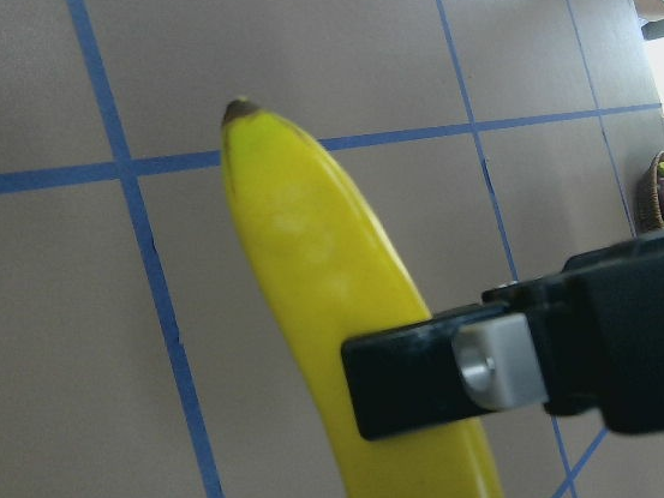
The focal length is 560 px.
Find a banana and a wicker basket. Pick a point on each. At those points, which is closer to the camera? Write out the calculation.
Banana: at (334, 281), depth: about 12.7 cm
Wicker basket: at (646, 198), depth: about 92.5 cm
Compare the depths: 12.7 < 92.5
Answer: banana
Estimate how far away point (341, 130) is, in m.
0.452
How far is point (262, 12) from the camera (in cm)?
41.4
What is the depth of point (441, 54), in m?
0.582
